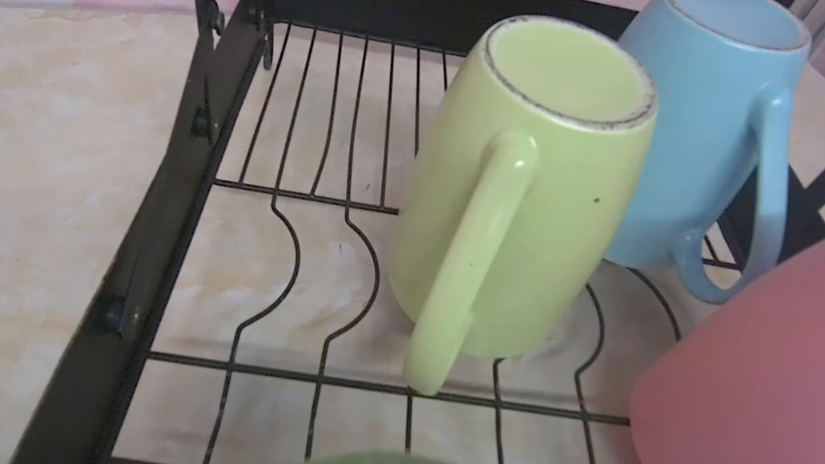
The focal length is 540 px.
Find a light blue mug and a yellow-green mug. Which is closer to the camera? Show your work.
Light blue mug: pixel (722, 47), depth ≈ 20.1 cm
Yellow-green mug: pixel (524, 181), depth ≈ 15.7 cm
Depths: 15.7 < 20.1
Closer to the camera: yellow-green mug
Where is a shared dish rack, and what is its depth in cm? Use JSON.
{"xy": [369, 10], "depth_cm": 35.5}
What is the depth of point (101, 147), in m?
0.300
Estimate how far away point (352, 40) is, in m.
0.368
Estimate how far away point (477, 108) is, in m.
0.168
